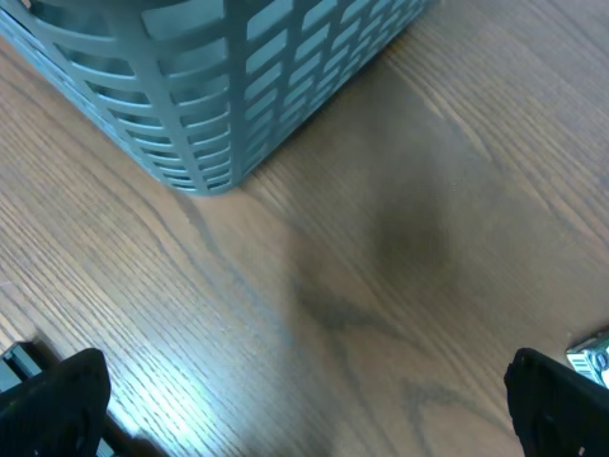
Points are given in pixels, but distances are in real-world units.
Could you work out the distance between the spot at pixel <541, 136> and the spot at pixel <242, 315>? Straight line: 33.3 centimeters.
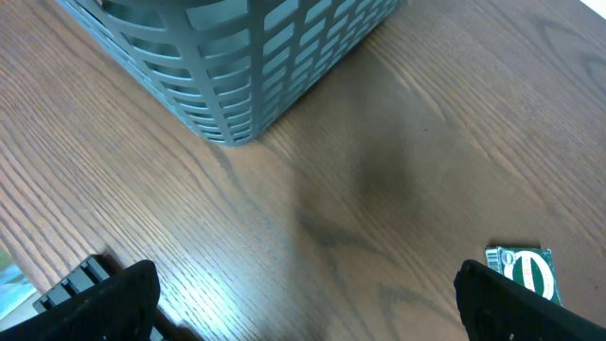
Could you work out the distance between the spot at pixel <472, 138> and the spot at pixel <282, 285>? Straight line: 29.4 centimeters.
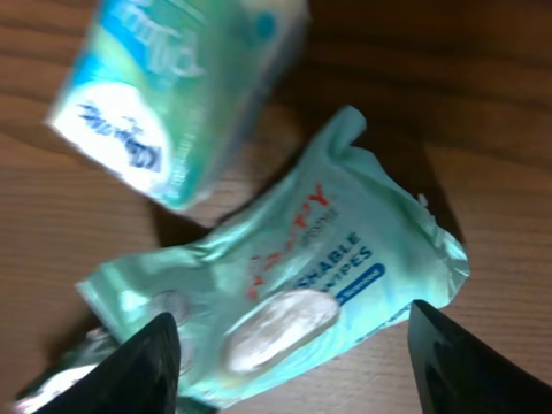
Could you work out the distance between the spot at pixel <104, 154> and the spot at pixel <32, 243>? Straight line: 7.5 centimeters.
